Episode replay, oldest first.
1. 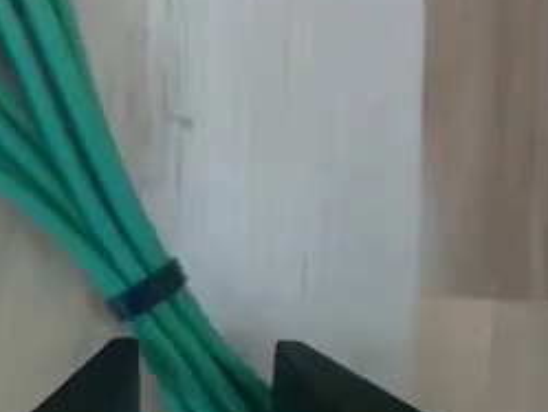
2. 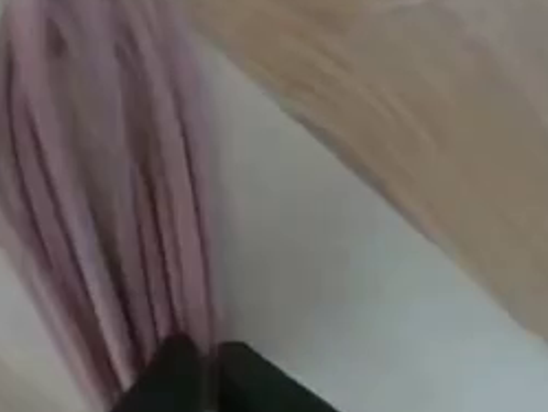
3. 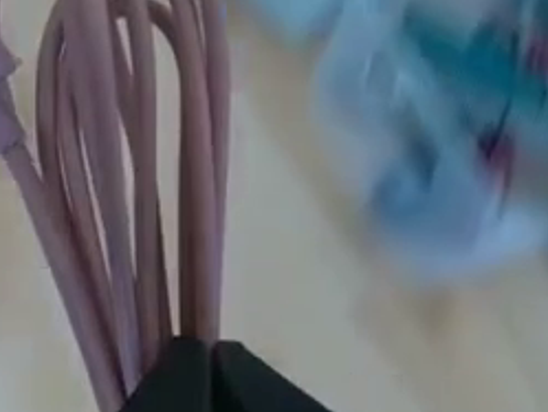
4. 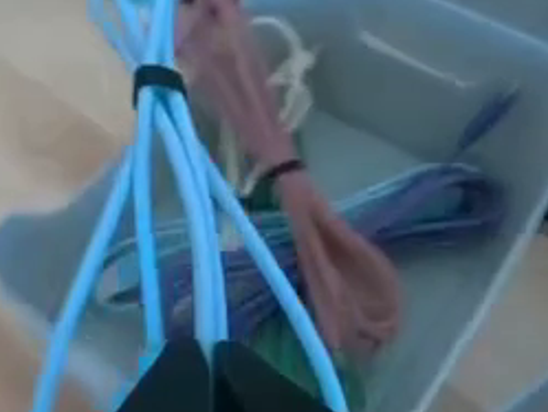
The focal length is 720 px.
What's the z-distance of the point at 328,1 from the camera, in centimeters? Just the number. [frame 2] 10.3
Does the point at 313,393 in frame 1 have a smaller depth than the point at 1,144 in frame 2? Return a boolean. true
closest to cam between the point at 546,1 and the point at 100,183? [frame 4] point at 100,183
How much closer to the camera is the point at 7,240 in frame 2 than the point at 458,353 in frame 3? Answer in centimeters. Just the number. 23.7
